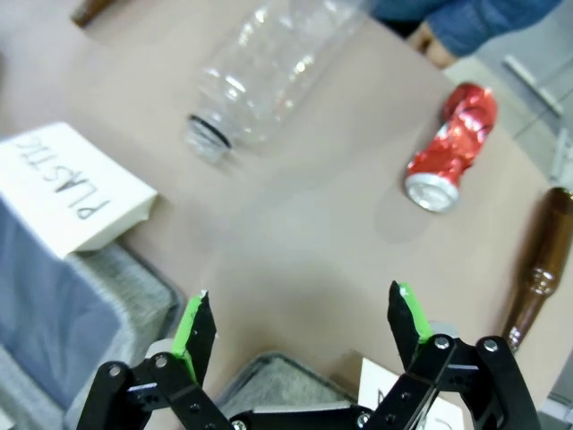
I want to know how far the red can at <449, 146> is from the camera. (Unit: centimeters) ~26 centimeters
depth from camera for point <334, 149>
(Unit: centimeters) ~29 centimeters
Where along the depth axis is point <522, 128>, counting from the camera? (Unit: centimeters) ~134 centimeters
In this photo, does point <543, 263> lie less than 40 centimeters from the point the shot was taken from? yes
